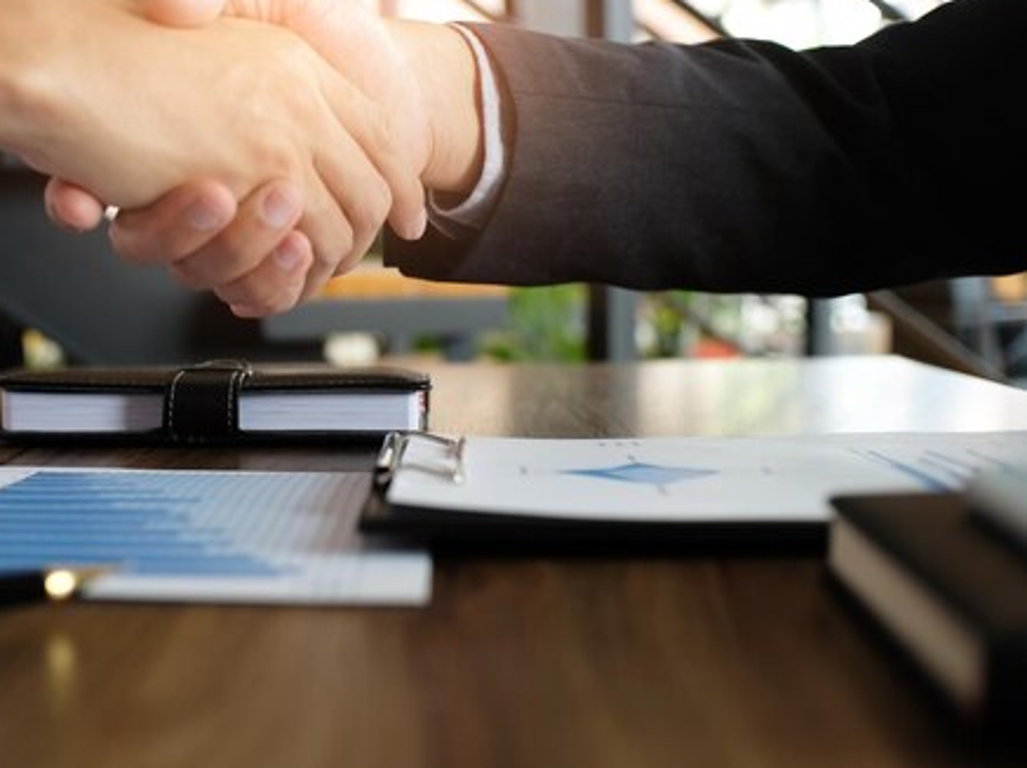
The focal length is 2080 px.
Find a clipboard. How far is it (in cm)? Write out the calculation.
Pixel: (539, 522)
Endpoints: (370, 494), (821, 546)
Size in the image = √((821 − 370)² + (546 − 494)²) = 454 px
Actual size ≈ 18.7 cm
Depth = focal length × actual size / size in the image = 2080 × 18.7 / 454 = 85.7 cm
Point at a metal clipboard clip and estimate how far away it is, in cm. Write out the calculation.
Pixel: (403, 445)
Endpoints: (379, 459), (464, 456)
Size in the image = √((464 − 379)² + (459 − 456)²) = 85 px
Actual size ≈ 3.9 cm
Depth = focal length × actual size / size in the image = 2080 × 3.9 / 85 = 95.4 cm
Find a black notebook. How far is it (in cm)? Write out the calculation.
Pixel: (210, 405)
Endpoints: (3, 405), (426, 400)
Size in the image = √((426 − 3)² + (405 − 400)²) = 423 px
Actual size ≈ 23.2 cm
Depth = focal length × actual size / size in the image = 2080 × 23.2 / 423 = 114.1 cm
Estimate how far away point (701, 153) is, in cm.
131.6
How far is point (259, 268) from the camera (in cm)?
127.6
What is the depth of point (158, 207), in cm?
121.8
